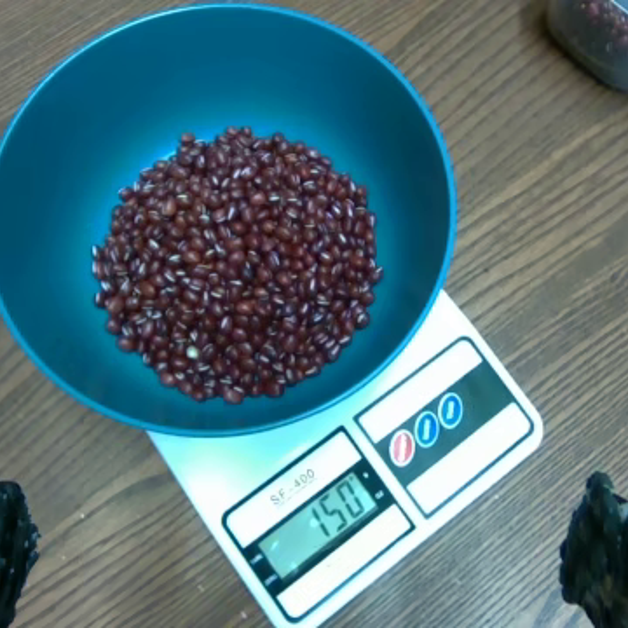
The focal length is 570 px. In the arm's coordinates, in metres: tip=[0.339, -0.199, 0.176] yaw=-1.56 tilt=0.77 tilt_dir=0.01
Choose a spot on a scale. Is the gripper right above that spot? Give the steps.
Scale: at (325, 494)
Going straight down, the gripper lands at: (304, 506)
Error right in the picture ≈ 0.010 m
Error up in the picture ≈ 0.005 m
Picture right, in the arm's axes = (cos(yaw), sin(yaw)) = (cos(-1.56), sin(-1.56)) = (0.011, -1.000)
Picture up, in the arm's axes = (-sin(yaw), cos(yaw)) = (1.000, 0.011)
Move = error right · picture right + error up · picture up = 0.010 · (0.011, -1.000) + 0.005 · (1.000, 0.011) = (0.005, -0.010) m
New position = tip + move = (0.339, -0.199) + (0.005, -0.010) = (0.344, -0.209) m
Distance to move = √(0.005² + (-0.010)²) = 0.011 m
Lined up (within 0.02 m)? 0.011 < 0.02, so yes
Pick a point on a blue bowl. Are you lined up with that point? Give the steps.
Blue bowl: at (204, 68)
Going straight down, the gripper lands at: (304, 506)
Error right in the picture ≈ -0.045 m
Error up in the picture ≈ 0.179 m
Picture right, in the arm's axes = (cos(yaw), sin(yaw)) = (cos(-1.56), sin(-1.56)) = (0.011, -1.000)
Picture up, in the arm's axes = (-sin(yaw), cos(yaw)) = (1.000, 0.011)
Move = error right · picture right + error up · picture up = -0.045 · (0.011, -1.000) + 0.179 · (1.000, 0.011) = (0.179, 0.047) m
New position = tip + move = (0.339, -0.199) + (0.179, 0.047) = (0.518, -0.152) m
Distance to move = √(0.179² + 0.047²) = 0.185 m
Lined up (within 0.02 m)? 0.185 ≥ 0.02, so no
